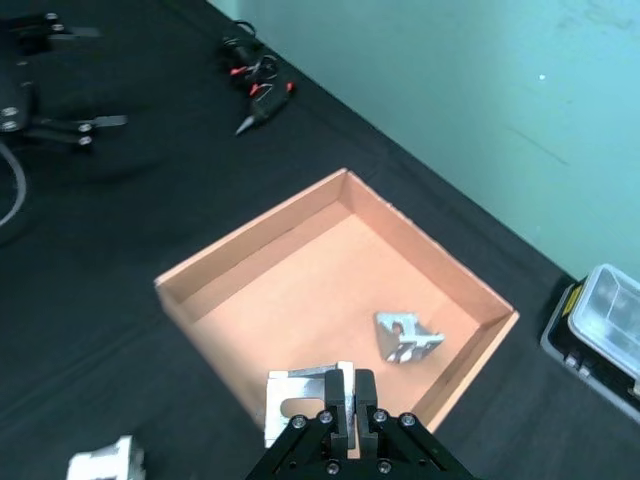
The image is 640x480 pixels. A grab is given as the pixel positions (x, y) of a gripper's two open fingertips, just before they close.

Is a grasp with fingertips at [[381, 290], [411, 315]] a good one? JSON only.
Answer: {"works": false, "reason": "slips"}

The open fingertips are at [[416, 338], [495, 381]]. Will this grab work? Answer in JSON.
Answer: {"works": false, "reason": "slips"}

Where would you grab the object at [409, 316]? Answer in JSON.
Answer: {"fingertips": [[366, 319], [443, 364]]}

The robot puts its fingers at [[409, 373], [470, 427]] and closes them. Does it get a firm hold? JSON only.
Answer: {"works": true}

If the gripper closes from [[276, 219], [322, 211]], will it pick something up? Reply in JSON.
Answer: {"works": false, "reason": "finger_hits_object"}

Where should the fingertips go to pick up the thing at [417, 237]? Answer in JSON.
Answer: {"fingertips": [[278, 201], [318, 232]]}

